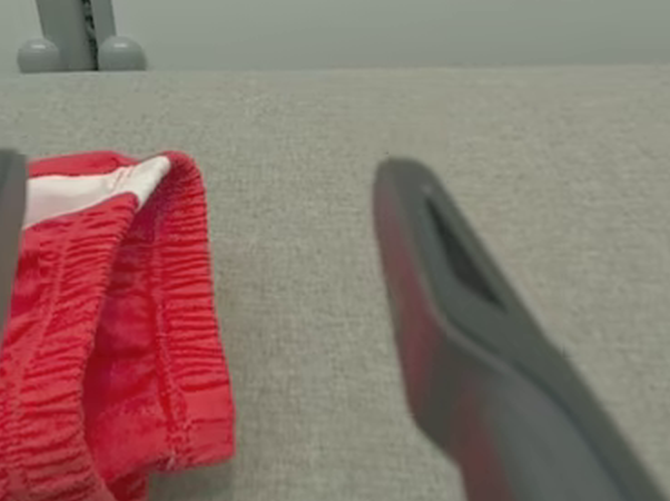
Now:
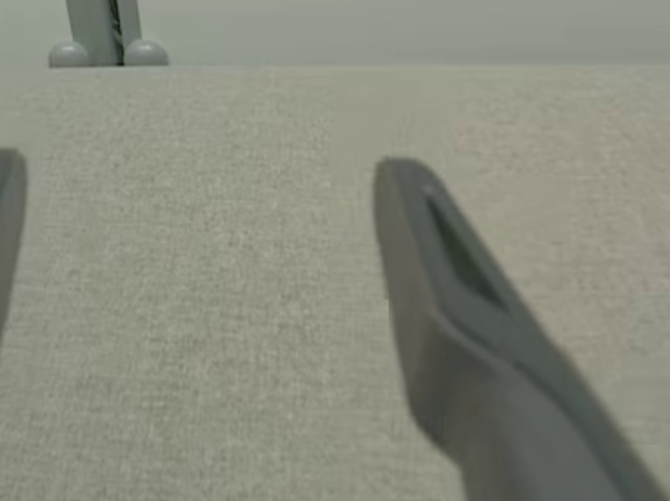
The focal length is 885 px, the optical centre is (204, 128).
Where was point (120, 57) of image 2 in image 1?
[94, 55]
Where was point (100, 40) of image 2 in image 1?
[72, 36]
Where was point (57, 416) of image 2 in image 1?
out of view
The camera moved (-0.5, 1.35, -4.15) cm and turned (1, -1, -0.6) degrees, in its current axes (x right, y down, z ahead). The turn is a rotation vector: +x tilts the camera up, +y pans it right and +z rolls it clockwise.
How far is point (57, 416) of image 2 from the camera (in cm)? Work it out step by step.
Same point in image 1: out of view, so can't triangulate
Estimated depth ≈ 27.2 cm
